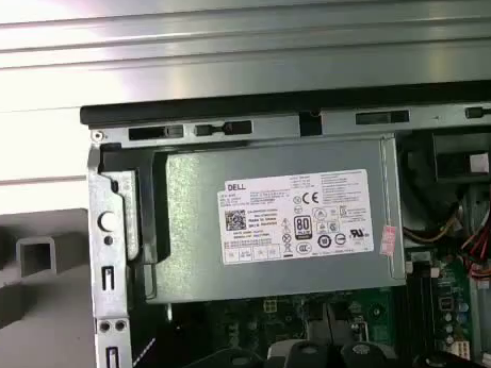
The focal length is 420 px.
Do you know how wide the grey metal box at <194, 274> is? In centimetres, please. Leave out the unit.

7.6

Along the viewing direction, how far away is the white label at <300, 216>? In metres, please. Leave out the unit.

0.216

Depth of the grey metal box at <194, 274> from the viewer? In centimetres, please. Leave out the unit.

21.4

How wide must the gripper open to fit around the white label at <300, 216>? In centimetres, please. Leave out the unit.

4.2

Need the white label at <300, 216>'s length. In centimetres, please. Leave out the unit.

7.7

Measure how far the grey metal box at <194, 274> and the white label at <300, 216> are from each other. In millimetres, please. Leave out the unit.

62

